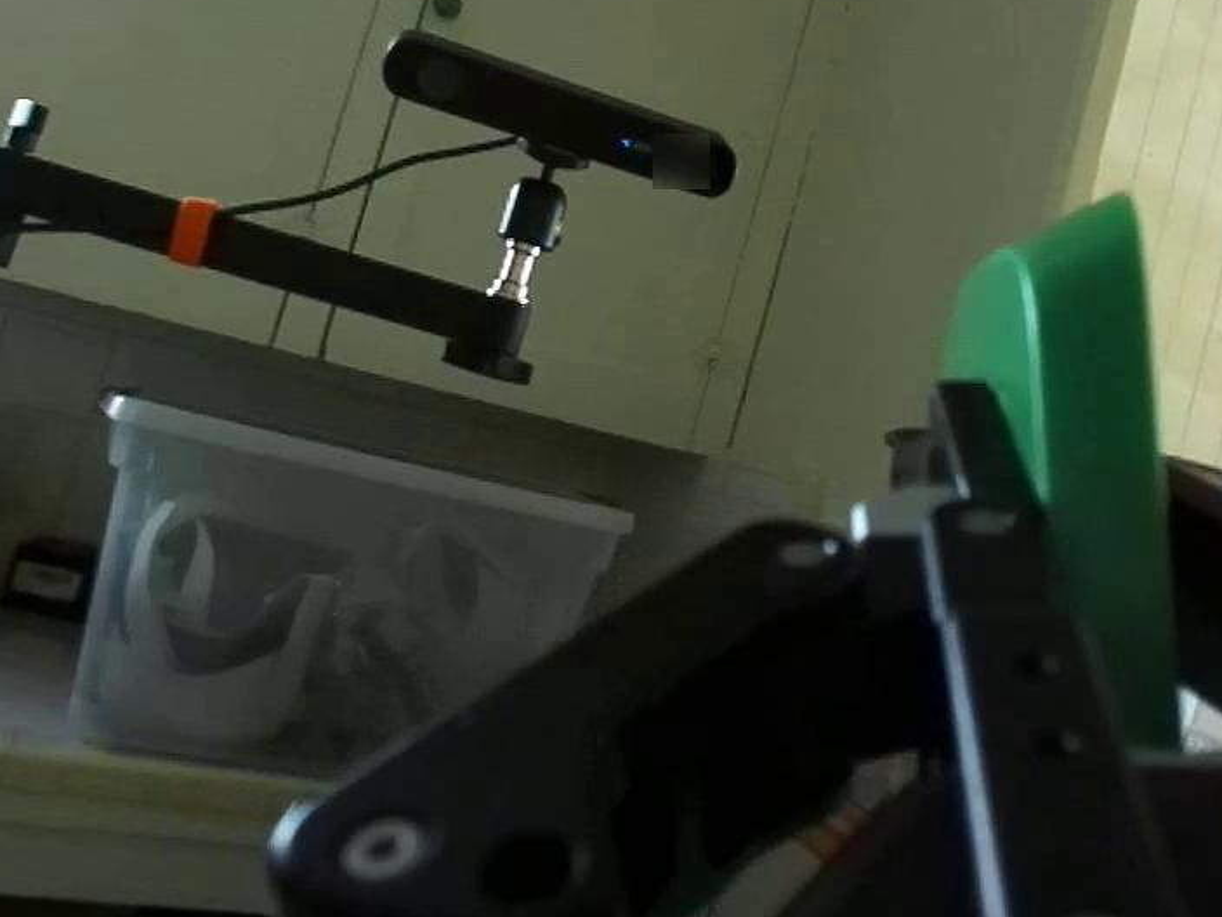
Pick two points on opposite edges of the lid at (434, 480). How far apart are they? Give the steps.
True span ≈ 43.3 cm
Edge pixels: (102, 404), (628, 525)
Apparent span = √((628 − 102)² + (525 − 404)²) = 540 px
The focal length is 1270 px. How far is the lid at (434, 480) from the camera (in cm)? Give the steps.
Depth = focal length × true span / apparent span = 1270 × 43.3 / 540 = 101.8 cm
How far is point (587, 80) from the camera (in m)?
1.446
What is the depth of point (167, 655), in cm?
101.7
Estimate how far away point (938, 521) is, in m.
0.127
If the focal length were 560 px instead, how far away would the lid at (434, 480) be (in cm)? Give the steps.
Depth = focal length × true span / apparent span = 560 × 43.3 / 540 = 44.9 cm
